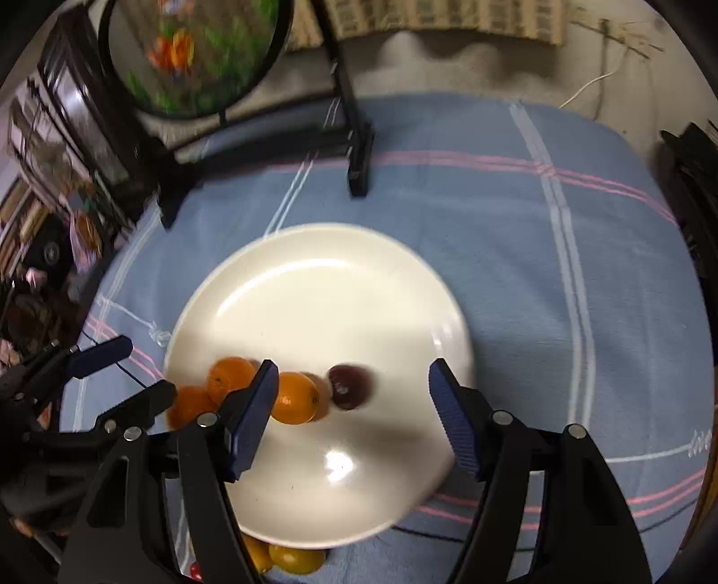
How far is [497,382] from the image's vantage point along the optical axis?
0.552 feet

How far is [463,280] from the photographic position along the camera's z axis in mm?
211

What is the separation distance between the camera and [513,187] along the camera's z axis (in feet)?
0.77

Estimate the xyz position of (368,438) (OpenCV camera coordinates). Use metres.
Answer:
(0.009, 0.099, 0.170)

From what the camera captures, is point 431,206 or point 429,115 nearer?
point 431,206

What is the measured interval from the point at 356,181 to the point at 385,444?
25.7 centimetres

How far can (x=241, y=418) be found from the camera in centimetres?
7.5

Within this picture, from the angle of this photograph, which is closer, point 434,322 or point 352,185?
point 434,322

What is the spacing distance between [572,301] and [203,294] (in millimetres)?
329

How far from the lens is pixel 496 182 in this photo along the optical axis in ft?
0.80

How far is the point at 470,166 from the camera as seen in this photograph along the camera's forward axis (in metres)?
0.26

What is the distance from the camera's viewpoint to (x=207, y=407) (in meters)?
0.18

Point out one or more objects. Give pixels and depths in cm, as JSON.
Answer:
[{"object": "plum", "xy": [349, 387], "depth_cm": 17.2}]

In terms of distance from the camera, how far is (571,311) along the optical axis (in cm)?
16.8

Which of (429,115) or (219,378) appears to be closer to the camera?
(219,378)

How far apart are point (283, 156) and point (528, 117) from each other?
1.193ft

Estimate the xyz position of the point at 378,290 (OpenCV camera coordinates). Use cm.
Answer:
(1.8, -0.2, 21.3)

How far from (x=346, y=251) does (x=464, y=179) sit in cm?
15.3
